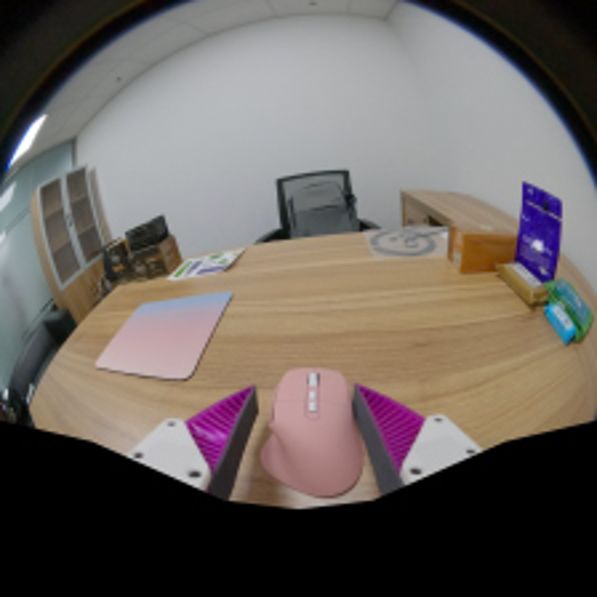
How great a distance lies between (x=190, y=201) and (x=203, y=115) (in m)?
0.753

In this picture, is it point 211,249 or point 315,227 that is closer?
point 315,227

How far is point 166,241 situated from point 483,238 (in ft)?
2.552

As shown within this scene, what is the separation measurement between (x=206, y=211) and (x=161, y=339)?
1.665 m

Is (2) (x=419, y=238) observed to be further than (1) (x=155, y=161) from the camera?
No

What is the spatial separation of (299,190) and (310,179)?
0.477ft

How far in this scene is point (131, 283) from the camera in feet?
2.089

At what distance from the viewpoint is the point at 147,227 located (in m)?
0.540

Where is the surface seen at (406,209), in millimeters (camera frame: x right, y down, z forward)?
(595, -491, 1128)

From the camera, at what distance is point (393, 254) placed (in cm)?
44.8

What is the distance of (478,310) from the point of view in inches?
10.23

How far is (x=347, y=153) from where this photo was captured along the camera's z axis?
1.373 metres

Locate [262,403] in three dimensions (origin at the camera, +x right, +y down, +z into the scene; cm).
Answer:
(-3.7, 10.7, 21.8)

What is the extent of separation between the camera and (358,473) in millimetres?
131

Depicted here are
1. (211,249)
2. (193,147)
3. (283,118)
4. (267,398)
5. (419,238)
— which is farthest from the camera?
(211,249)

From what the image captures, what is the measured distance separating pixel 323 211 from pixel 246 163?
0.851 m

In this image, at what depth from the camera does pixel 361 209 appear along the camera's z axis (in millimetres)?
1582

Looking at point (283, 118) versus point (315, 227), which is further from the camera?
point (283, 118)

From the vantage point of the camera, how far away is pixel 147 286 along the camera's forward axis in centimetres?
57.2

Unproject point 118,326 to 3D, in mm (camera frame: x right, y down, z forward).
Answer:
(-410, 65, 407)

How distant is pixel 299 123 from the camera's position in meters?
1.293

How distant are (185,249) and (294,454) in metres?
2.125

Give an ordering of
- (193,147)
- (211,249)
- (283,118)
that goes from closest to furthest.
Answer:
(283,118) → (193,147) → (211,249)
